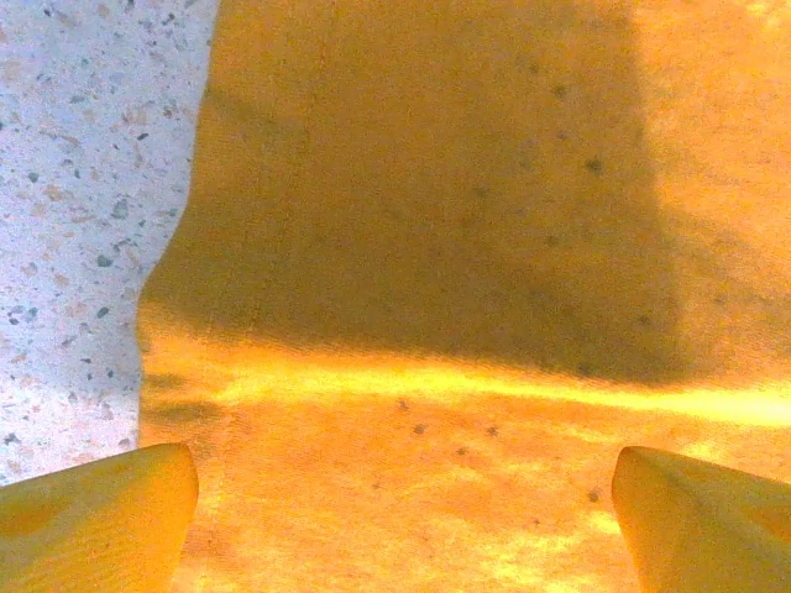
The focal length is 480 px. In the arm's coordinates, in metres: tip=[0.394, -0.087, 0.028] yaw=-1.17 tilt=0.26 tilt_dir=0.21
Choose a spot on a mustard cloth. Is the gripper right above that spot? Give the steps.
Mustard cloth: pixel (482, 231)
Where the gripper would land: (398, 432)
Offset right in the image ≈ 0.018 m
Offset up in the image ≈ 0.045 m
Image right, in the arm's axes = (cos(yaw), sin(yaw)) = (cos(-1.17), sin(-1.17)) = (0.390, -0.921)
Image up, in the arm's axes = (-sin(yaw), cos(yaw)) = (0.921, 0.390)
Move = offset right · image right + offset up · image up = 0.018 · (0.390, -0.921) + 0.045 · (0.921, 0.390) = (0.048, 0.001) m
Target = tip + move = (0.394, -0.087) + (0.048, 0.001) = (0.442, -0.086) m
Length of the move = √(0.048² + 0.001²) = 0.048 m
Lined up (within 0.02 m)? 0.048 ≥ 0.02, so no
